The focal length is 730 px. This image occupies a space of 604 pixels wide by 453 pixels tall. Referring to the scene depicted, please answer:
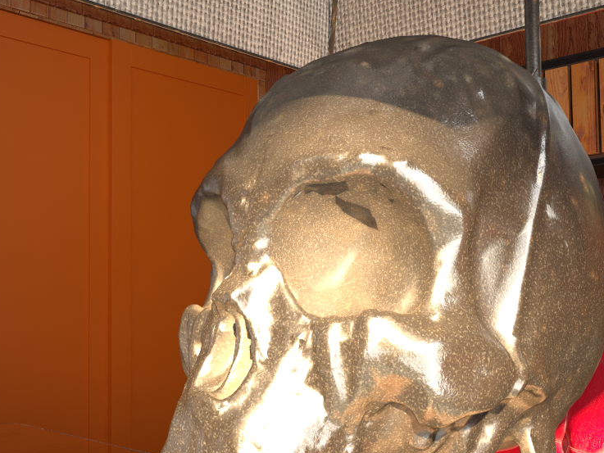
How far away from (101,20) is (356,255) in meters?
3.26

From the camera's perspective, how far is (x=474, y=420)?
7.8 inches

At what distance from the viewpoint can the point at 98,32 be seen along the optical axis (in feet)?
10.6

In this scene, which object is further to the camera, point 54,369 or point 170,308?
point 170,308

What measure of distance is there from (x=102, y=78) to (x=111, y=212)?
59 cm

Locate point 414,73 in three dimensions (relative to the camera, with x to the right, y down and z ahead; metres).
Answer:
(0.03, -0.04, 0.21)

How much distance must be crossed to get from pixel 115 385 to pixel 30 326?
0.45 meters

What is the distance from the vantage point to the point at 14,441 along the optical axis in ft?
5.32

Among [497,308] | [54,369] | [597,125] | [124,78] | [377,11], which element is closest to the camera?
[497,308]

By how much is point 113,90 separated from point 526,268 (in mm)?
3227

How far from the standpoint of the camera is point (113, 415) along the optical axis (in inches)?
123

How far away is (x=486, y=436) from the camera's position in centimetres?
20

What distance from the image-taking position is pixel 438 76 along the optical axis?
0.21m

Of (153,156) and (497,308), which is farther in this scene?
(153,156)

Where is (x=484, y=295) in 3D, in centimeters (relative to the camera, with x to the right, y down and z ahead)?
(5, 2, 20)

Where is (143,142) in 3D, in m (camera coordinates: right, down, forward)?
(-0.72, -0.38, 3.35)

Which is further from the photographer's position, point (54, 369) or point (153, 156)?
point (153, 156)

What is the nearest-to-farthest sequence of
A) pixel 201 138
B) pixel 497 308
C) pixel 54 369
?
pixel 497 308 → pixel 54 369 → pixel 201 138

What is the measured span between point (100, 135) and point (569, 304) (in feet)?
10.4

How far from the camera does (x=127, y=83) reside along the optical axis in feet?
10.8

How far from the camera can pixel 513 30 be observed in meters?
0.38

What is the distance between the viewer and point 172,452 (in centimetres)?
19

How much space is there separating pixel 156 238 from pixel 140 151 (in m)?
0.40
